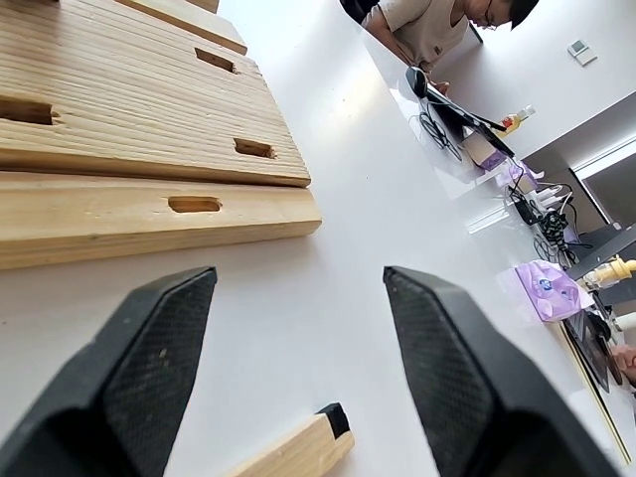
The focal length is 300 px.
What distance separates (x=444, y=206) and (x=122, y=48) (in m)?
0.486

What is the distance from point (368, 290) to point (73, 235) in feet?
0.689

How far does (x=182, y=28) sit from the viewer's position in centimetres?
24.3

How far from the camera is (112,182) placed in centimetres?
14.2

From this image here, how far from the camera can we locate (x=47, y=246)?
117 millimetres

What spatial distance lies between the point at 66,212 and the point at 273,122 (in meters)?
0.170

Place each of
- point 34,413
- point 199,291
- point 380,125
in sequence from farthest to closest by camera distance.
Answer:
point 380,125 → point 199,291 → point 34,413

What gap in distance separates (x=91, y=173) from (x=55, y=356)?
0.263 feet

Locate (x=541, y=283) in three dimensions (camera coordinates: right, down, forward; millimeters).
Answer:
(454, 53, 592)

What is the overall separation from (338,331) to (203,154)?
149 mm

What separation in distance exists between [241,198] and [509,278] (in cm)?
56.8

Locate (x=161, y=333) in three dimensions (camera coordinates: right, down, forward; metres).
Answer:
(-0.033, 0.017, 0.068)

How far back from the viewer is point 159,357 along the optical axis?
2.66 inches

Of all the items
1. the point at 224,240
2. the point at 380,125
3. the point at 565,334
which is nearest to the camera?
the point at 224,240

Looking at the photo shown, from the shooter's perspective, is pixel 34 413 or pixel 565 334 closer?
pixel 34 413

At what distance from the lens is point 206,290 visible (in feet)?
0.310

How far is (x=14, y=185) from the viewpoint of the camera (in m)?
0.115

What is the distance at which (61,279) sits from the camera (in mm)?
129

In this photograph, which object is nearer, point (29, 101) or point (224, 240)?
point (29, 101)

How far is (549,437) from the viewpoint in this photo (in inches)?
1.75

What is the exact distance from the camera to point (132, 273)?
0.489ft

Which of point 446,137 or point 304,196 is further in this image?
point 446,137

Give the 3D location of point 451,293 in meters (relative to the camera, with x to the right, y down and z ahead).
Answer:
(0.033, 0.009, 0.071)
